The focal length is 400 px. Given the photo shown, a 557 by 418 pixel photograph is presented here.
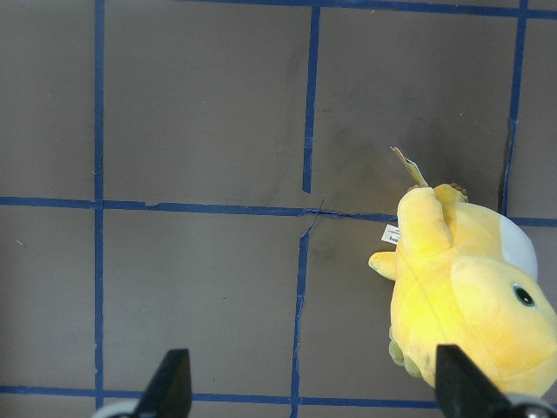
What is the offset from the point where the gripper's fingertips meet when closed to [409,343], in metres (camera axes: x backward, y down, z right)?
(-0.155, 0.046, 0.089)

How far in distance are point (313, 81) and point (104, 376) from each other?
1.421ft

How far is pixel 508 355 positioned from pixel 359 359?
24.1 cm

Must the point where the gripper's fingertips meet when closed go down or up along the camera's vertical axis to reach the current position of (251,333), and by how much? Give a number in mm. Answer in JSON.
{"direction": "down", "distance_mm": 92}

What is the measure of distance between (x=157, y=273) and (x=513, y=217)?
426 millimetres

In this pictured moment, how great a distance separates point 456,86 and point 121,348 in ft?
1.645

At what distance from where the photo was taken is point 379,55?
45.6 cm

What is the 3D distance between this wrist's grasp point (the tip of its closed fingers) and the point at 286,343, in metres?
0.345

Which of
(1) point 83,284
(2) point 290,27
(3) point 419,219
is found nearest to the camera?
(3) point 419,219

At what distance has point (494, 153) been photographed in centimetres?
46.7

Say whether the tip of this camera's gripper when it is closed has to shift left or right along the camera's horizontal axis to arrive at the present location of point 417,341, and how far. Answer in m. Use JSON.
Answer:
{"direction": "right", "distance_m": 0.093}

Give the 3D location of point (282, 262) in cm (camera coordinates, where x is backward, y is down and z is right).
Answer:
(-48.0, 6.2, 0.3)

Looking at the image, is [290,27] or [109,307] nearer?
[290,27]

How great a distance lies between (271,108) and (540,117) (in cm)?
30.9

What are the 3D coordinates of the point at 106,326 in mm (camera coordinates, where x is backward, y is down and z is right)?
(-487, 140, -209)

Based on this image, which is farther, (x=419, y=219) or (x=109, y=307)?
(x=109, y=307)

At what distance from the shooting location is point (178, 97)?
46.0cm

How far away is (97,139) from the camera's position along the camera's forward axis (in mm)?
465

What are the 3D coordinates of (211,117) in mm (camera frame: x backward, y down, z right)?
(-463, -106, -78)

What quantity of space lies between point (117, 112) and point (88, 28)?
0.320 ft

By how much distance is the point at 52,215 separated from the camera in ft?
1.553

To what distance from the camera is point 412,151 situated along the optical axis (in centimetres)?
46.7

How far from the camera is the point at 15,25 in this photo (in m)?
0.451

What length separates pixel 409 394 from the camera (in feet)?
1.631

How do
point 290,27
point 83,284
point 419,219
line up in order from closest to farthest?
point 419,219 < point 290,27 < point 83,284

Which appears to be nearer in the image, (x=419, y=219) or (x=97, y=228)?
(x=419, y=219)

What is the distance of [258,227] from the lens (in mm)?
476
